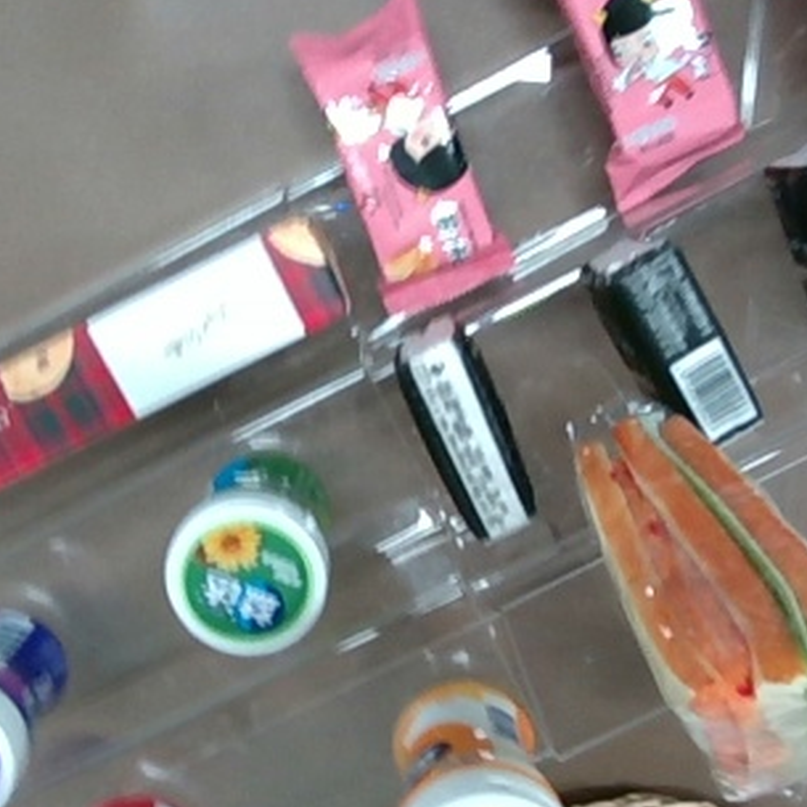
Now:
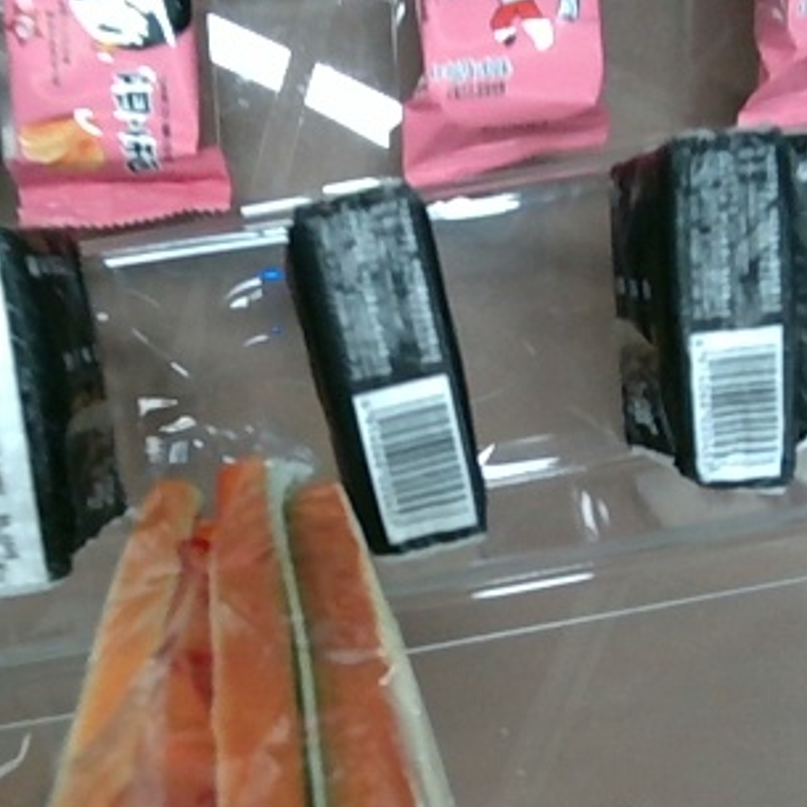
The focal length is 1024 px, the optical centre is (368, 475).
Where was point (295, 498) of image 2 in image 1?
[666, 433]
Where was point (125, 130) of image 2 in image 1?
[446, 243]
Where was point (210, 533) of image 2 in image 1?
[626, 464]
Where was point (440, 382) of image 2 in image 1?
[715, 342]
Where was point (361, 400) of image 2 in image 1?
[674, 368]
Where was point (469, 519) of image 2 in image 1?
[752, 414]
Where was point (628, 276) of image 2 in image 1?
[800, 240]
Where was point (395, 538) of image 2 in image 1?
[713, 436]
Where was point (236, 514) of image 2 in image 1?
[640, 451]
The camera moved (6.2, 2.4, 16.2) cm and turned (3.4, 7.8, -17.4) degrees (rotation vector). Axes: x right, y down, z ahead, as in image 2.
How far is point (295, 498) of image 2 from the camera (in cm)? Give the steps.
Match in image 1: (666, 433)
Lens distortion: small
With the camera's turn undone = (666, 433) rotated by (-3.4, -7.8, 17.4) degrees = (512, 561)
Disparity in x = 512 - 295 = 217 px
Pixels from centre = 512 - 368 = 144 px
Depth = (focal length · move right - pixels from centre · move ahead) / disparity = (1024 · 6.2 - 144 · 16.2) / 217 = (6348.8 - 2332.8) / 217 = 4016 / 217 = 18.5 cm
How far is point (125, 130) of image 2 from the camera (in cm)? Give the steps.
Match in image 1: (446, 243)
Lens distortion: small
With the camera's turn undone = (446, 243) rotated by (-3.4, -7.8, 17.4) degrees = (364, 319)
Disparity in x = 364 - 125 = 239 px
Pixels from centre = 364 - 368 = -4 px
Depth = (focal length · move right - pixels from centre · move ahead) / disparity = (1024 · 6.2 - (-4) · 16.2) / 239 = (6348.8 - (-64.8)) / 239 = 6413.6 / 239 = 26.8 cm
